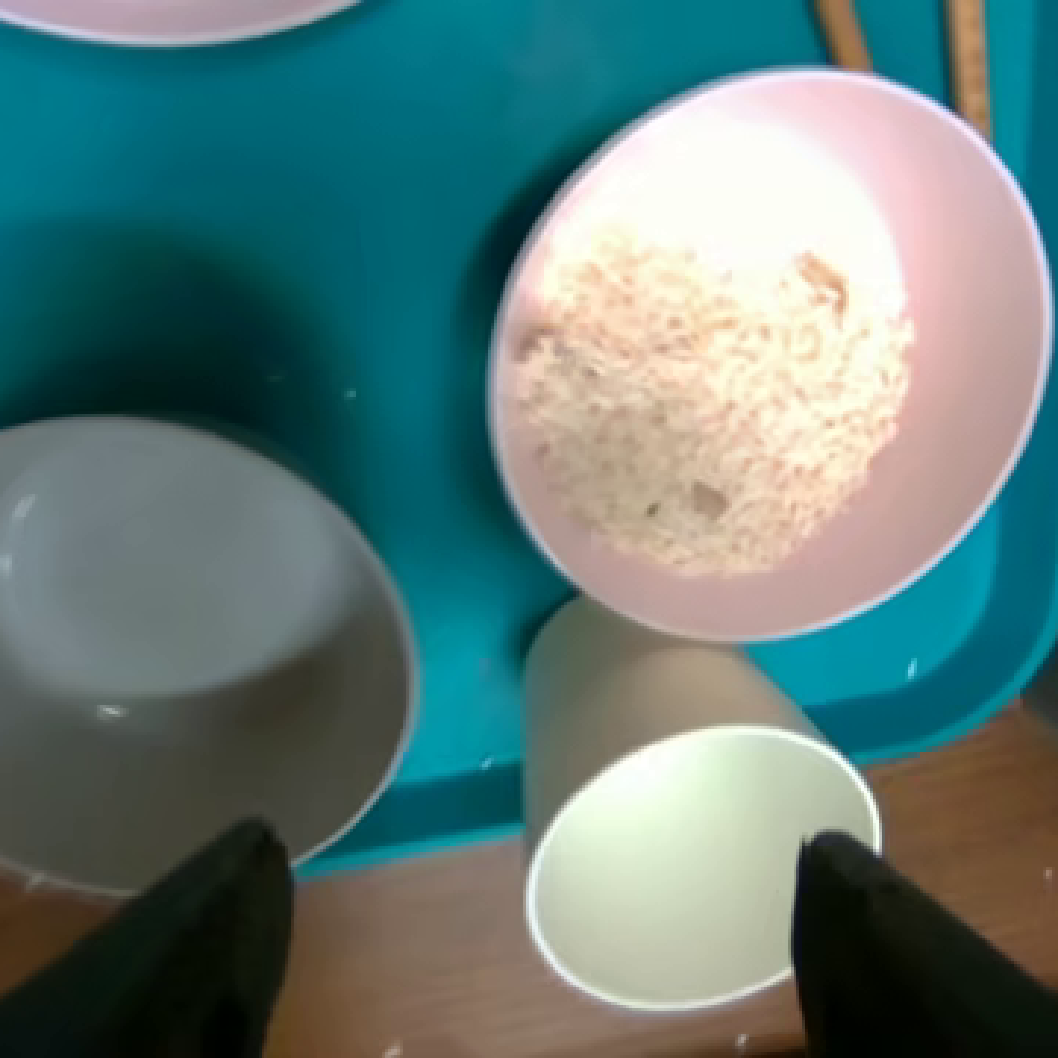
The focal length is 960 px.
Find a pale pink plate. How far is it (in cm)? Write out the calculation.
Location: (821, 151)
Edges: (771, 72), (771, 636)
Apparent size = 636 - 72 = 564 px
Real size ≈ 12.4 cm
Depth = focal length * real size / apparent size = 960 * 12.4 / 564 = 21.1 cm
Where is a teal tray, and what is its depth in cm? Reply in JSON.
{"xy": [51, 224], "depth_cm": 20.8}
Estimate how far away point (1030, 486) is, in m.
0.261
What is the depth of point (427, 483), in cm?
24.4
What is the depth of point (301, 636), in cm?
25.3
